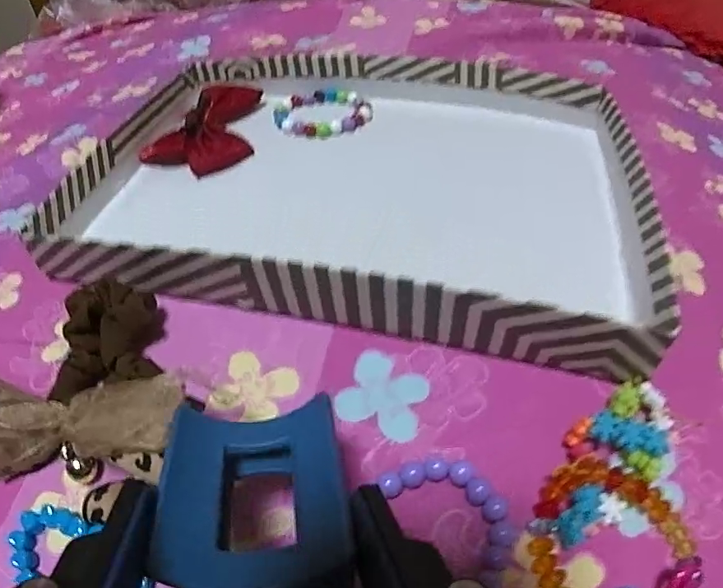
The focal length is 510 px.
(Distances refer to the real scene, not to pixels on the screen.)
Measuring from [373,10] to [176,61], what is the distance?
24.1cm

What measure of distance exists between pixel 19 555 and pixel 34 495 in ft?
0.10

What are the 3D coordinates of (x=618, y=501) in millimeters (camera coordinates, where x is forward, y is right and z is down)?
(156, 98, 69)

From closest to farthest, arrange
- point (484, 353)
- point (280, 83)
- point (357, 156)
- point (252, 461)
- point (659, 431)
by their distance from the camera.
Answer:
point (252, 461) < point (659, 431) < point (484, 353) < point (357, 156) < point (280, 83)

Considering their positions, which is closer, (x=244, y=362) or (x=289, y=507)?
(x=289, y=507)

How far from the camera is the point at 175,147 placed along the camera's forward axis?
31.7cm

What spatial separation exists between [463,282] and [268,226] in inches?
4.30

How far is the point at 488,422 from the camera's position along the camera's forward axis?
0.19 m

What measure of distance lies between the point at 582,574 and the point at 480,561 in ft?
0.13

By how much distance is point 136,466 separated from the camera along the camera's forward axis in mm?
148

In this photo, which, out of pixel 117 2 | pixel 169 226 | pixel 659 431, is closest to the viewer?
pixel 659 431

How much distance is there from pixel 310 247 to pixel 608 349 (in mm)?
152

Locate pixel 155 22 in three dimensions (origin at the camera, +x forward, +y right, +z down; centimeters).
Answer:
(67.4, -29.5, -44.7)

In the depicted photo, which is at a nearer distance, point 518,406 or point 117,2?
point 518,406

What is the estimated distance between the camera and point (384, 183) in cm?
29.3

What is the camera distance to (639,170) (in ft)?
0.79

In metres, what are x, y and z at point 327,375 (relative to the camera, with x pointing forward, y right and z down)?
(0.205, -0.014, 0.034)

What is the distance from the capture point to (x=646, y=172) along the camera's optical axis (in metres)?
0.23

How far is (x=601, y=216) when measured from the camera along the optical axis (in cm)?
26.8

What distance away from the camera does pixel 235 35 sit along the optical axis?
538mm

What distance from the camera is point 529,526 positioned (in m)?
0.16

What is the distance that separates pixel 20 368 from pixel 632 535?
0.29 metres

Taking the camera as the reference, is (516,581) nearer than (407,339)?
Yes
